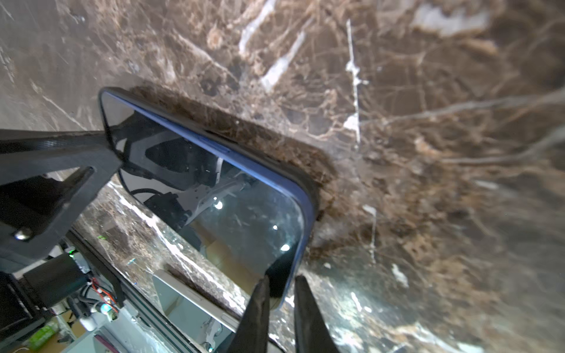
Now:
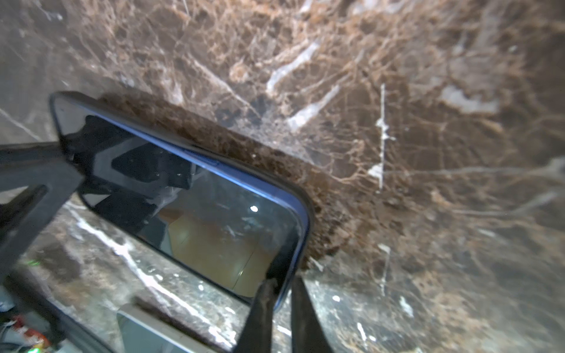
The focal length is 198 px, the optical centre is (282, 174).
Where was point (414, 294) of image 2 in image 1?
[407, 261]
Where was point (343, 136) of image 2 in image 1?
[315, 88]
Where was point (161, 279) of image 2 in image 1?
[182, 247]
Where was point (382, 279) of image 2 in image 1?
[371, 244]
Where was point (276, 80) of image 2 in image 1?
[246, 39]
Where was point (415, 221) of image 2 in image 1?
[399, 177]
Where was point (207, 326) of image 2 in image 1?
[222, 291]
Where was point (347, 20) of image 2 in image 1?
out of view
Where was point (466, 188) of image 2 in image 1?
[456, 131]
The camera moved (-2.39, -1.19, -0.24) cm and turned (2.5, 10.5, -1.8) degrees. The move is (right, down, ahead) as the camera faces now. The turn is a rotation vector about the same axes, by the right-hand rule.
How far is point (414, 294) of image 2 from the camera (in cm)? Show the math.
Same point in image 1: (407, 261)
Lens distortion: small, but non-square pixels can throw off triangulation
Depth by eye ≈ 8.4 cm
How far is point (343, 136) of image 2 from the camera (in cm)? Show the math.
Same point in image 1: (315, 88)
Lens distortion: small
With the camera's turn undone = (315, 88) rotated by (-2.5, -10.5, 1.8) degrees = (281, 100)
Parallax in x = 281 - 343 = -62 px
Pixels from centre = 281 - 282 = -1 px
Depth = (focal length * move right - pixels from centre * move ahead) / parallax = (198 * (-2.39) - (-1) * (-0.24)) / (-62) = (-473.22 - 0.24) / (-62) = -473.46 / (-62) = 7.6 cm
